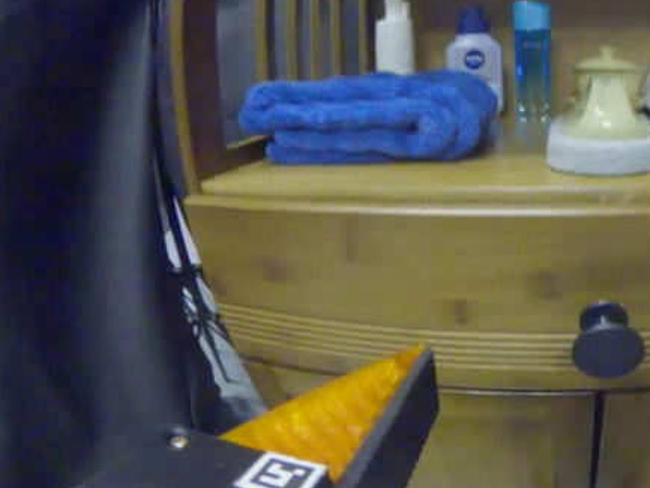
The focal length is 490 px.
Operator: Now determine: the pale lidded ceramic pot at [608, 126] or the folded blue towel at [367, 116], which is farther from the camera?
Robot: The folded blue towel
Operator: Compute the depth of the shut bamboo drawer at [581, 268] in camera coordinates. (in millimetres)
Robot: 232 mm
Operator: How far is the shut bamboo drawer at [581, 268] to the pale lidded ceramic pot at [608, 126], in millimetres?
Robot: 97 mm
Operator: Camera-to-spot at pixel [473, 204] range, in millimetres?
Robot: 253 mm
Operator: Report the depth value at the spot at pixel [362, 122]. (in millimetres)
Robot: 316 mm
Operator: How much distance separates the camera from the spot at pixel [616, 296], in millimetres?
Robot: 230 mm
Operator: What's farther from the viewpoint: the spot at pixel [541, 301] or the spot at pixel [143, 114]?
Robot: The spot at pixel [143, 114]
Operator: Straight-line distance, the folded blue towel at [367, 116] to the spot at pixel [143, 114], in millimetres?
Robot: 537 mm
